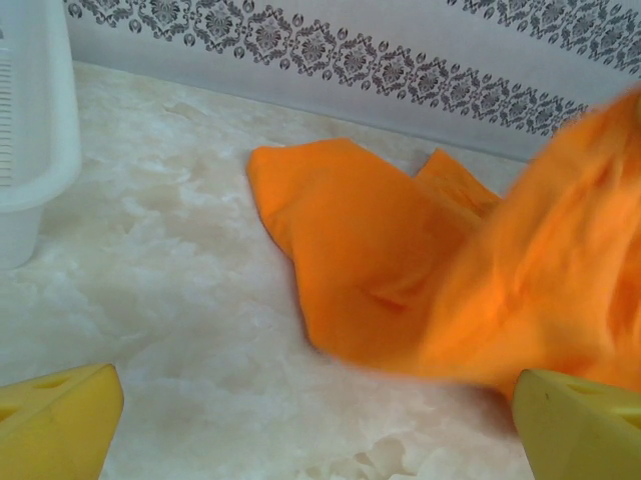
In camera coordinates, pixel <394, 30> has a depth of 50.0 centimeters.
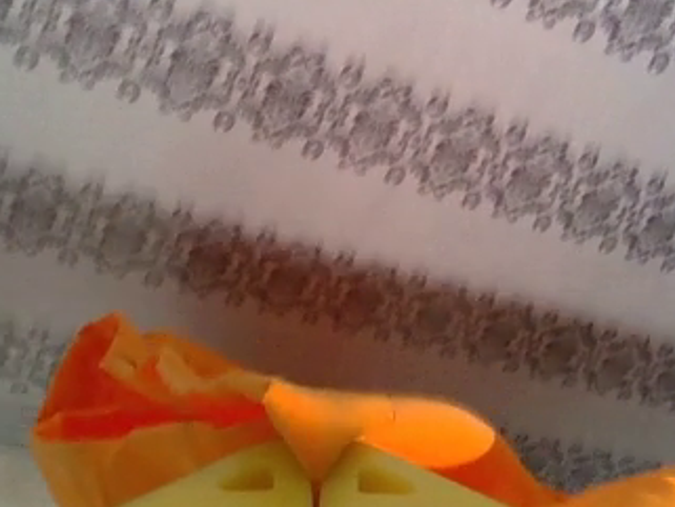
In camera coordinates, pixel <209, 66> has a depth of 47.1 centimeters.
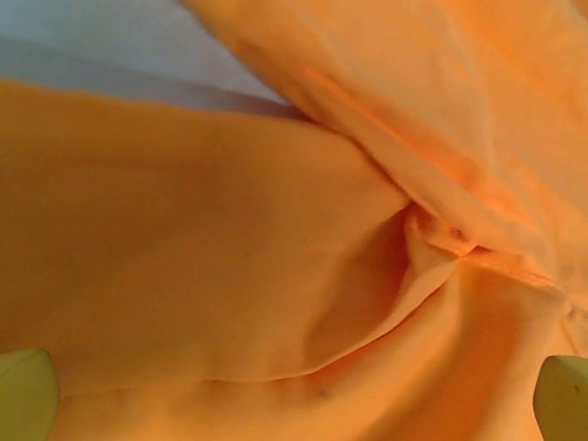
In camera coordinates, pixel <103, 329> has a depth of 11.3 centimeters.
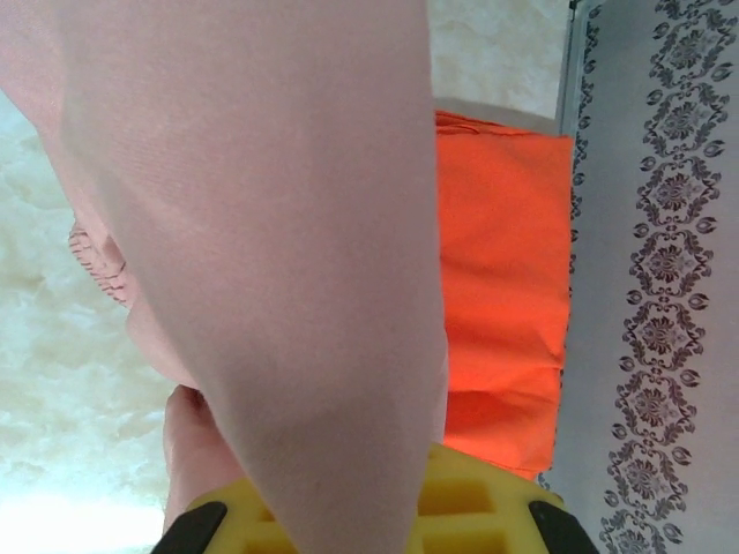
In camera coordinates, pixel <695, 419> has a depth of 33.4 centimeters.
